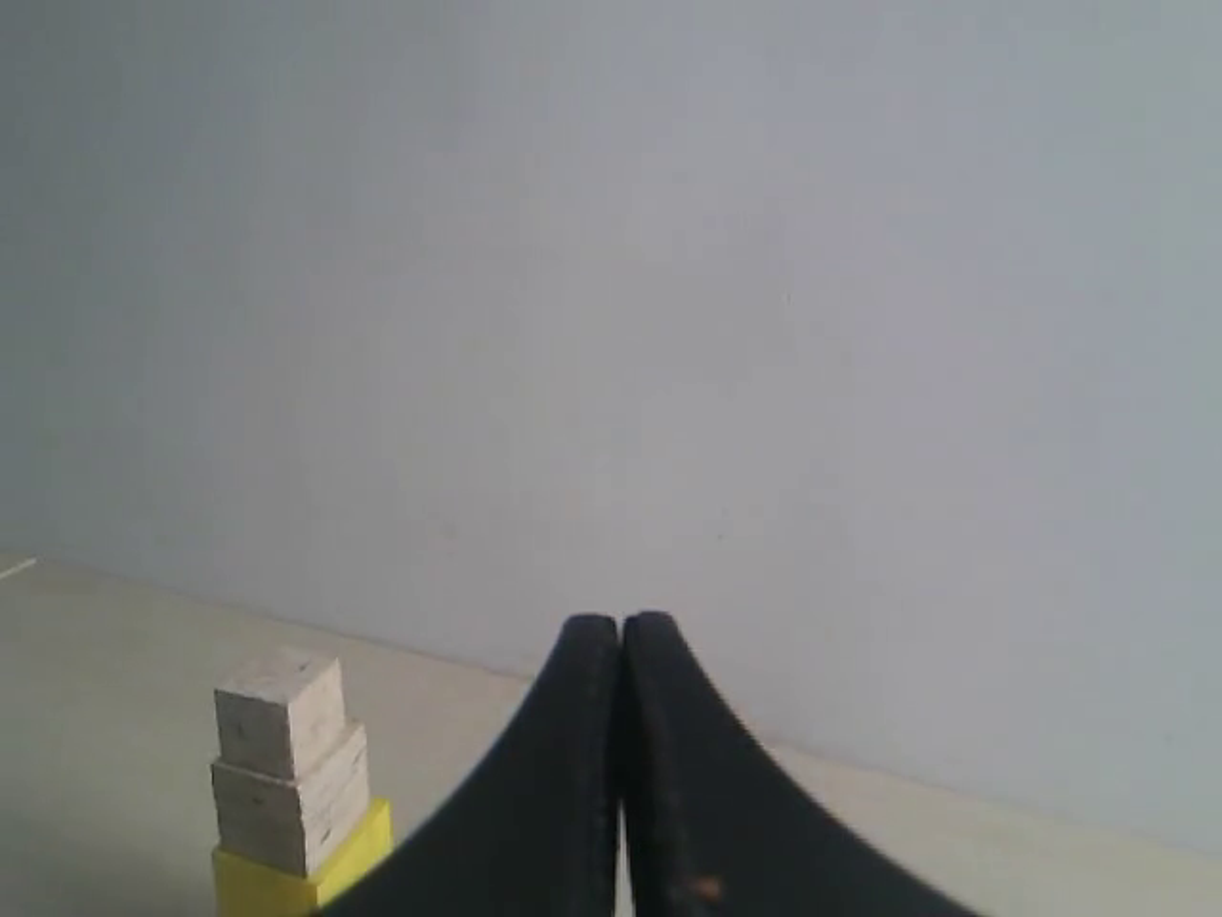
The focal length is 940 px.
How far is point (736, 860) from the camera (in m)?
0.067
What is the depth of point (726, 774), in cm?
8.0
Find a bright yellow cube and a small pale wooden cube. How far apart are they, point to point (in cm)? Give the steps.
Bright yellow cube: at (252, 889), depth ≈ 45.0 cm
Small pale wooden cube: at (281, 702), depth ≈ 40.8 cm
Offset in the image plane ≈ 10.4 cm
Depth offset = 45.0 - 40.8 = 4.2 cm
Straight-line distance = sqrt(offset in the image plane^2 + depth offset^2) = sqrt(10.4^2 + 4.2^2) = 11.2 cm
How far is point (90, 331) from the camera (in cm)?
88.3
